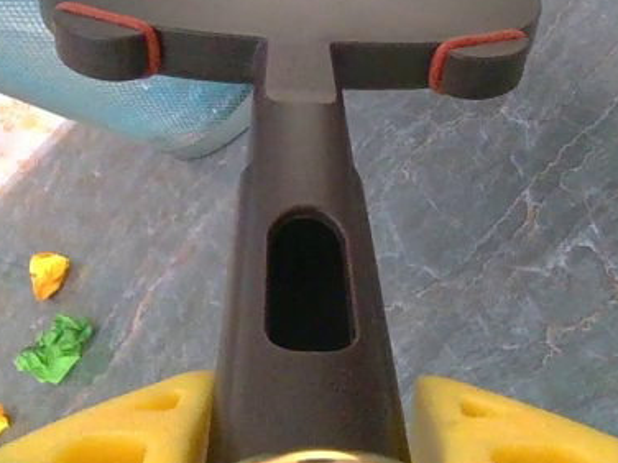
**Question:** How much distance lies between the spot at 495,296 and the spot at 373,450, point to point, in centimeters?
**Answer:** 20 centimeters

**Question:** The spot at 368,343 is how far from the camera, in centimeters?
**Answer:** 8 centimeters

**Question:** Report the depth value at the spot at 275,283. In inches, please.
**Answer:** 4 inches

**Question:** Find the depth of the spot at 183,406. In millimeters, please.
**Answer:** 81 millimeters

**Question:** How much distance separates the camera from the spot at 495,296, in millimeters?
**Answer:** 260 millimeters

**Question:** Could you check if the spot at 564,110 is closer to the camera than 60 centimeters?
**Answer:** Yes

